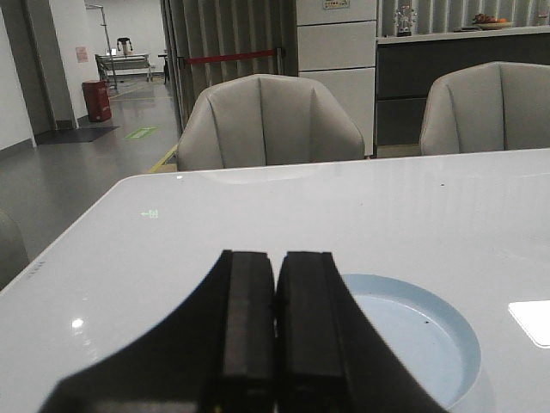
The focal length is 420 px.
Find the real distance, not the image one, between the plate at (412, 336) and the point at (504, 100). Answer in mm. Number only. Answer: 902
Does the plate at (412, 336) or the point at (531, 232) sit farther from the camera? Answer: point at (531, 232)
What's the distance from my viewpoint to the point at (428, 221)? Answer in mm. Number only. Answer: 612
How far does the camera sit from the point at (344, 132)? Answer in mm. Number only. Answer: 1097
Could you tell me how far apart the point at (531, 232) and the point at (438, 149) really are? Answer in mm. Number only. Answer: 484
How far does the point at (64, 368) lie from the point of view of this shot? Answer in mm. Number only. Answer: 381
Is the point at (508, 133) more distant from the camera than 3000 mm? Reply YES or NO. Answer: NO
